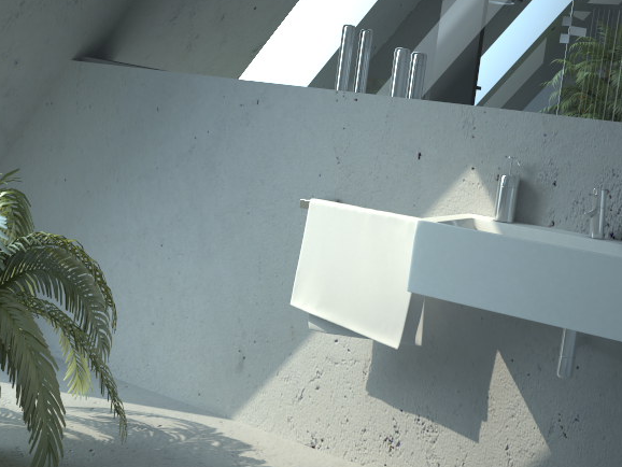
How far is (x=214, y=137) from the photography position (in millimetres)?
3476

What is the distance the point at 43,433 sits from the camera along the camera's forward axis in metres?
2.55

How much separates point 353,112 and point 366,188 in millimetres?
259

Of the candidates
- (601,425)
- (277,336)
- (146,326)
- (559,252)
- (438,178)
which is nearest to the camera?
(559,252)

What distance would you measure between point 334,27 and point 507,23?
627mm

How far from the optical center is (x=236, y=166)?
3.43 metres

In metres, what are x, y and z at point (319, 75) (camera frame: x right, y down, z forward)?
(0.03, -0.56, 3.37)

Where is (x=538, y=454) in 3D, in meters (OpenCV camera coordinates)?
(0.68, 0.66, 2.93)

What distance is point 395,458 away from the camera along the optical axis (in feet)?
10.4

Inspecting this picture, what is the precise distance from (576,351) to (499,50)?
98 cm

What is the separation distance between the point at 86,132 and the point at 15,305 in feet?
4.40

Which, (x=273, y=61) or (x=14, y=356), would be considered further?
(x=273, y=61)

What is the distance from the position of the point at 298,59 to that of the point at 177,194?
69cm

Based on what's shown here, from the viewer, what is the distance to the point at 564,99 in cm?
294

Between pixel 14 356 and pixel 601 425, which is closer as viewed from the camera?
pixel 14 356

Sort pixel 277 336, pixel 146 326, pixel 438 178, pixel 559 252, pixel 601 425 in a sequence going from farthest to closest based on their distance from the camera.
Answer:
pixel 146 326
pixel 277 336
pixel 438 178
pixel 601 425
pixel 559 252

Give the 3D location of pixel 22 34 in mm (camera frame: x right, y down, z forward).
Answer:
(-1090, -748, 3518)

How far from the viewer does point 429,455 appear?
311 cm

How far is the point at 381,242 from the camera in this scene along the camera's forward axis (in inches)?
115

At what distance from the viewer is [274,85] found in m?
3.33

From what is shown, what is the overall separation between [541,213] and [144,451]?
146 cm

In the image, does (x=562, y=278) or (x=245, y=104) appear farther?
(x=245, y=104)

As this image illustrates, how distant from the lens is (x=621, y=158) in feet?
9.02
